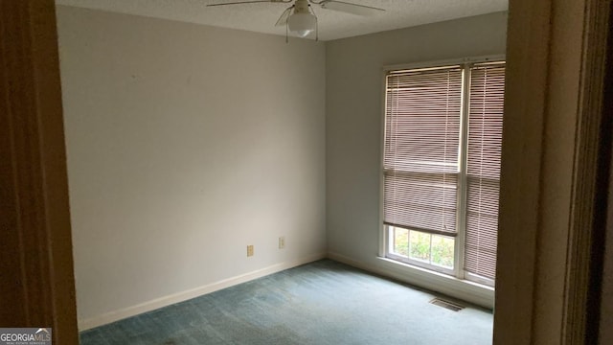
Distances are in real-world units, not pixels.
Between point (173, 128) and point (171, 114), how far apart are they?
13 cm

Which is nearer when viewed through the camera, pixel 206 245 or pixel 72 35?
pixel 72 35

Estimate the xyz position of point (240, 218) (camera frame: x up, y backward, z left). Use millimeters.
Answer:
(-465, -4273, 657)

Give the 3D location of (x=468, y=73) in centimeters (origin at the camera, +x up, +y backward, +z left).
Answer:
(84, -361, -137)

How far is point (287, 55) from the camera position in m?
4.46

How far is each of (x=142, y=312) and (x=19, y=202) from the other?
3.64 meters

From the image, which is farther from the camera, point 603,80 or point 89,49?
point 89,49

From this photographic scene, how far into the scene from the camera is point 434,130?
154 inches

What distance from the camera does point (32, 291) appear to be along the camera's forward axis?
1.29 ft

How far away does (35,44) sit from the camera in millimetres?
373

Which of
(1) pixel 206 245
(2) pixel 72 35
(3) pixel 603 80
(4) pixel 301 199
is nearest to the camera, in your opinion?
(3) pixel 603 80

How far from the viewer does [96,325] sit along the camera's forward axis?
3396 mm

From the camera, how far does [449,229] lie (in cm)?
389

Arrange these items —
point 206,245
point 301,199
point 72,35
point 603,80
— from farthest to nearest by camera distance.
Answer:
1. point 301,199
2. point 206,245
3. point 72,35
4. point 603,80

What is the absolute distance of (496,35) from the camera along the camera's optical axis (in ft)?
11.2

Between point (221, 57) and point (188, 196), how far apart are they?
1326 millimetres

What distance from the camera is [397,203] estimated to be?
4.28 meters

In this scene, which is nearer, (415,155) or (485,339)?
(485,339)

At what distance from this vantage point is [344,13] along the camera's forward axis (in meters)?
3.43

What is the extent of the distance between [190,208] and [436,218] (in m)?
2.28

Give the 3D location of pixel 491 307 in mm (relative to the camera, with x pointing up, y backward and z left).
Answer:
(-1136, -3602, -1565)

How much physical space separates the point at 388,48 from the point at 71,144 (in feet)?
9.59

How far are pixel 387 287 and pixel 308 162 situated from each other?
158 cm
